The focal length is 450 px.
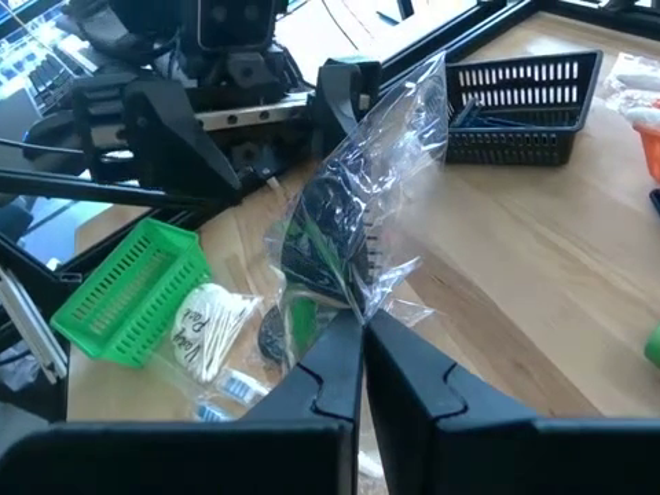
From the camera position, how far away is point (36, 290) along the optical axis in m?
0.52

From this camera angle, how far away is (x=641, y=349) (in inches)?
11.37

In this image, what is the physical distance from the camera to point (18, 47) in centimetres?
286.0

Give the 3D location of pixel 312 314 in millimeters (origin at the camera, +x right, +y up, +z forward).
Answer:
(-5, -18, 123)

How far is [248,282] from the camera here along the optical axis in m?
0.47

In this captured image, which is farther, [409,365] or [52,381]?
[52,381]

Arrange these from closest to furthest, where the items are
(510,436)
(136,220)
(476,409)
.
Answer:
(510,436)
(476,409)
(136,220)

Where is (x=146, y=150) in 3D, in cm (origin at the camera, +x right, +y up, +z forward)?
(-9.5, 5.0, 22.8)

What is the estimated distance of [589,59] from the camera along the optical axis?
0.41m

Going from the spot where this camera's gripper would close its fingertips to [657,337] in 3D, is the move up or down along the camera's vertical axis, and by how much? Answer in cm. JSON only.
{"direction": "down", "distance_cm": 3.7}

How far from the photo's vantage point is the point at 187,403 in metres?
0.40

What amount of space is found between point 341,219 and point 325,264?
0.042ft

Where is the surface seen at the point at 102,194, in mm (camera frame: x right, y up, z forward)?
(-256, 60, 496)

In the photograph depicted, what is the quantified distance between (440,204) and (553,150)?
0.11 metres

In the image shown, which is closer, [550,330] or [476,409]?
[476,409]

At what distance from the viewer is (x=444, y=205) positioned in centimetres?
43.2

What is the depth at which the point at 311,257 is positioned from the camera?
4.78 inches

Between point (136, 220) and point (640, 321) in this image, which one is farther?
point (136, 220)

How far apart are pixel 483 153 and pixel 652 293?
0.19 meters

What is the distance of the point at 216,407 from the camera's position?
37.8cm

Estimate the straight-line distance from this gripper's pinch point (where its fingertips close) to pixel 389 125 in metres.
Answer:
0.05

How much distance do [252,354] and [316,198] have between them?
12.20 inches

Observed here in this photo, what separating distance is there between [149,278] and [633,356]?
0.48 metres

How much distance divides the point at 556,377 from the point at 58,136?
0.84 meters

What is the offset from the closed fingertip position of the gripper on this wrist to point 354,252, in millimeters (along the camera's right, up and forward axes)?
(-3, 17, 6)

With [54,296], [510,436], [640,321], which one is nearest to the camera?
[510,436]

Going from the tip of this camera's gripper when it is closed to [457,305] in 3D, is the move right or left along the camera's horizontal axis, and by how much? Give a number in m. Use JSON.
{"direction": "right", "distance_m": 0.093}
